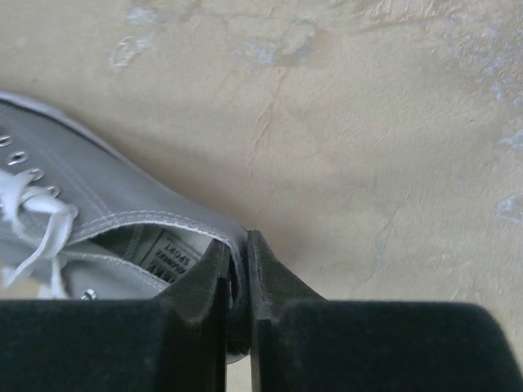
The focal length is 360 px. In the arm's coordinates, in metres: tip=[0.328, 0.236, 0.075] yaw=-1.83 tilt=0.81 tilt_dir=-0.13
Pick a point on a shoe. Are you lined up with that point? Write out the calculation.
Shoe: at (9, 179)
Where the gripper would land if lowered straight down: (255, 216)
Gap right in the picture ≈ -0.110 m
Gap up in the picture ≈ 0.024 m
Picture right, in the arm's axes = (cos(yaw), sin(yaw)) = (cos(-1.83), sin(-1.83)) = (-0.256, -0.967)
Picture up, in the arm's axes = (-sin(yaw), cos(yaw)) = (0.967, -0.256)
Move = gap right * picture right + gap up * picture up = -0.110 * (-0.256, -0.967) + 0.024 * (0.967, -0.256) = (0.051, 0.100) m
New position = tip + move = (0.328, 0.236) + (0.051, 0.100) = (0.379, 0.336) m
Length of the move = sqrt(0.051^2 + 0.100^2) = 0.112 m
Lined up (within 0.02 m)? 0.112 >= 0.02, so no
